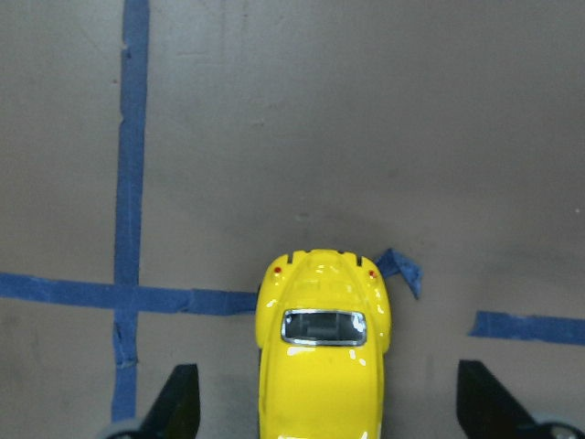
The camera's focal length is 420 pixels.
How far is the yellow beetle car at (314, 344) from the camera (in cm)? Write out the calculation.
Physical size ≈ 4.4 cm
Edge pixels: (258, 344), (388, 344)
Apparent size = 388 - 258 = 130 px
Depth = focal length · physical size / apparent size = 420 · 4.4 / 130 = 14.2 cm
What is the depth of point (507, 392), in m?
0.122
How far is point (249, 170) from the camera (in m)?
0.163
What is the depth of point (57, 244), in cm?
16.9
